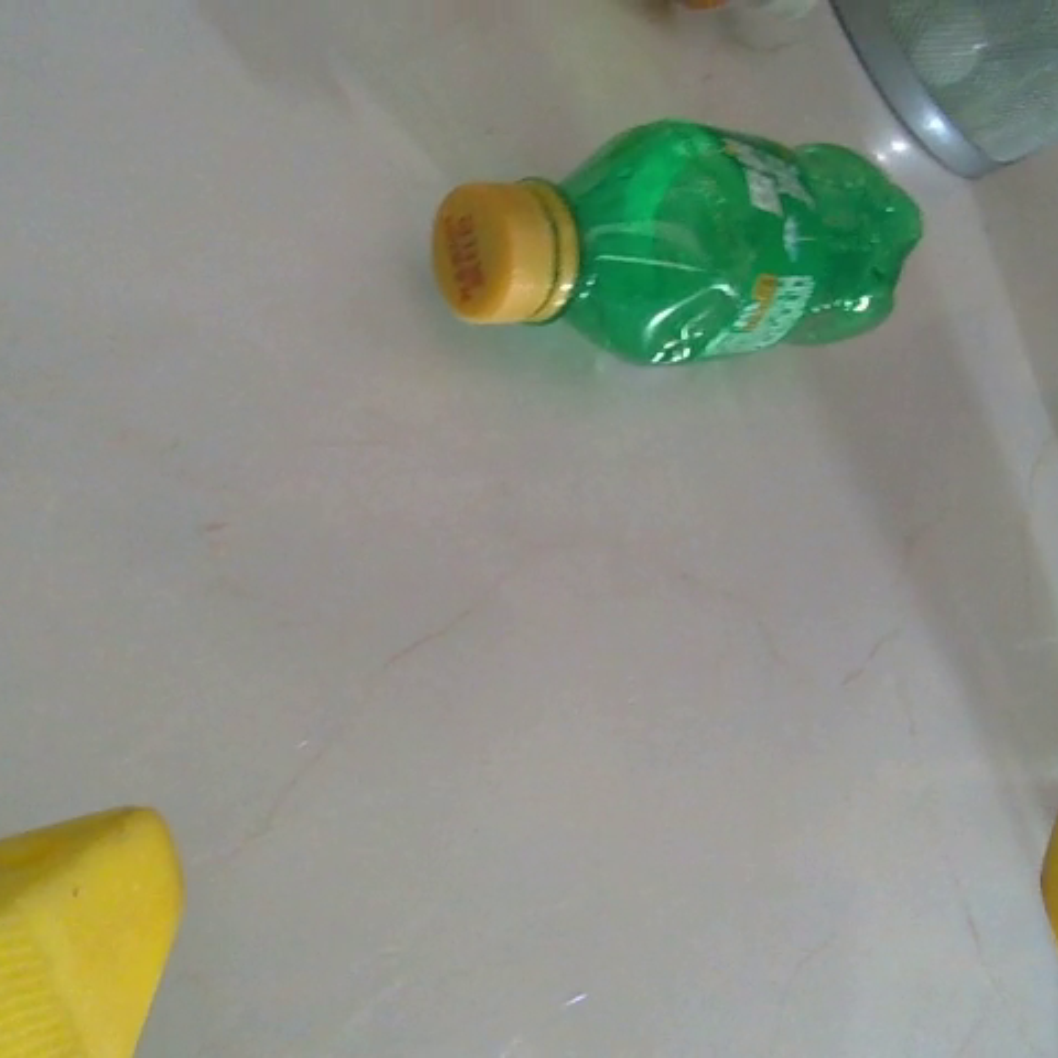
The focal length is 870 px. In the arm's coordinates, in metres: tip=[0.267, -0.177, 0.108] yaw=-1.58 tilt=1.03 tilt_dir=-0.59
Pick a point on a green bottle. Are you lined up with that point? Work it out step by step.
Green bottle: at (693, 243)
Going straight down, the gripper lands at: (268, 850)
Gap right in the picture ≈ 0.062 m
Gap up in the picture ≈ 0.133 m
Picture right, in the arm's axes = (cos(yaw), sin(yaw)) = (cos(-1.58), sin(-1.58)) = (-0.009, -1.000)
Picture up, in the arm's axes = (-sin(yaw), cos(yaw)) = (1.000, -0.009)
Move = gap right * picture right + gap up * picture up = 0.062 * (-0.009, -1.000) + 0.133 * (1.000, -0.009) = (0.132, -0.063) m
Goal = tip + move = (0.267, -0.177) + (0.132, -0.063) = (0.399, -0.240) m
Length of the move = sqrt(0.132^2 + (-0.063)^2) = 0.146 m
Lined up (within 0.02 m)? 0.146 >= 0.02, so no
